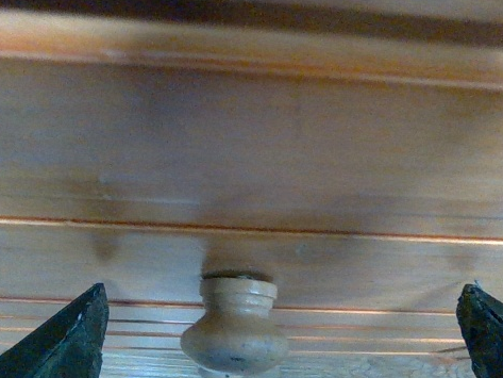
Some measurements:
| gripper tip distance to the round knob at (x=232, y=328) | 14 mm. |
